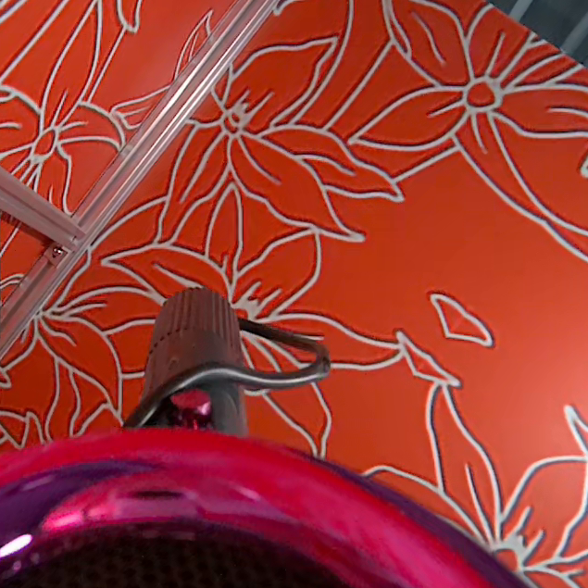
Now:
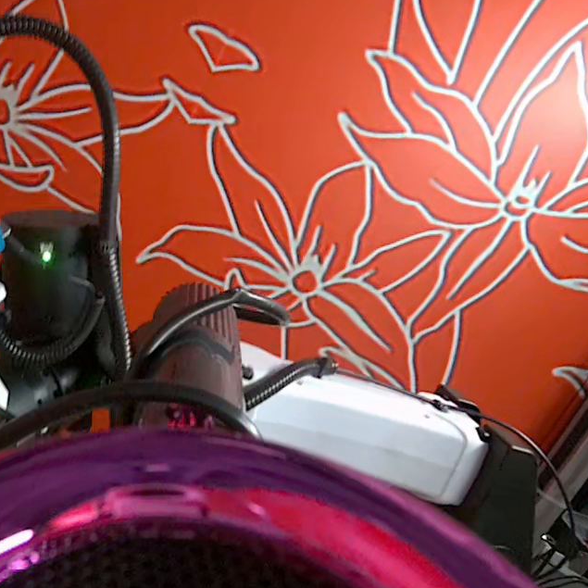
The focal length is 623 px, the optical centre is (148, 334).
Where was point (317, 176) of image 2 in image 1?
[534, 458]
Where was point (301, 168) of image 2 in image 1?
[519, 446]
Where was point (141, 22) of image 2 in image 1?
[387, 280]
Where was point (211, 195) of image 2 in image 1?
[422, 447]
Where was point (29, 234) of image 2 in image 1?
moved
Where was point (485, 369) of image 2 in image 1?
out of view
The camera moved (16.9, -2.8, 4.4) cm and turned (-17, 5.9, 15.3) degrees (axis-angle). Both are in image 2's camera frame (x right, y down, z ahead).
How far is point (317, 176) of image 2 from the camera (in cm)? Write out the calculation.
In image 1: (534, 458)
Lens distortion: small, but non-square pixels can throw off triangulation
Depth by eye ~ 71.4 cm
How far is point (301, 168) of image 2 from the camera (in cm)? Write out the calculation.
In image 1: (519, 446)
Lens distortion: small, but non-square pixels can throw off triangulation
Depth by eye ~ 71.3 cm
